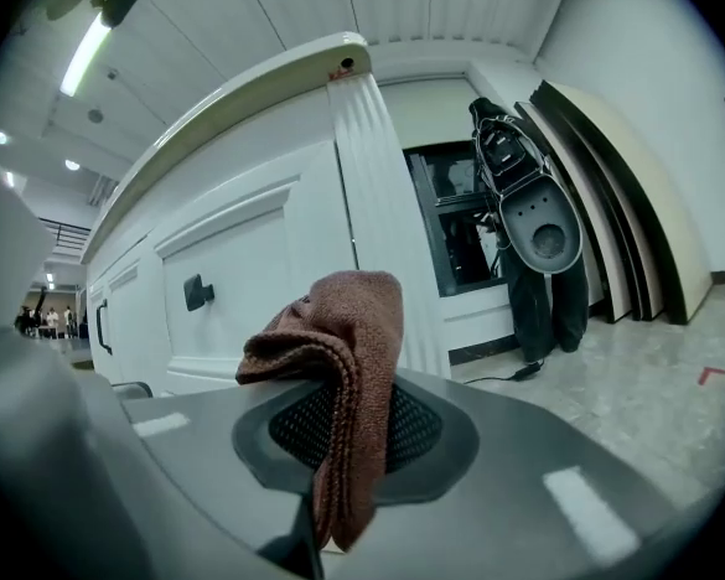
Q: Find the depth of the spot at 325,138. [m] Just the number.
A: 0.132
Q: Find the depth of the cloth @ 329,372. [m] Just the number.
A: 0.083
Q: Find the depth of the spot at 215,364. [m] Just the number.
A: 0.156
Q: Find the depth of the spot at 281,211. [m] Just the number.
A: 0.142
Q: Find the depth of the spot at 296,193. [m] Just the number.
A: 0.136
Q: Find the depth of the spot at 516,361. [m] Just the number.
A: 0.786
